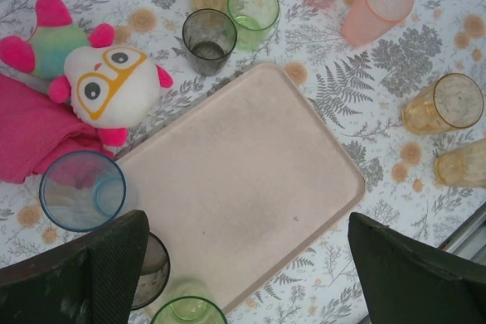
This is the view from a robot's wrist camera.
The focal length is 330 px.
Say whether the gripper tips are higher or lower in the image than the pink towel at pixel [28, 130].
lower
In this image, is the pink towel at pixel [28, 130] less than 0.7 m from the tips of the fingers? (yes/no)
yes
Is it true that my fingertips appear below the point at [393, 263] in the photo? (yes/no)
no
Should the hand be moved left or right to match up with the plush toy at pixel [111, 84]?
left
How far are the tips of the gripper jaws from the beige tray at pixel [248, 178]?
about 0.345 m
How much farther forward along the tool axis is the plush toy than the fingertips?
about 0.260 m
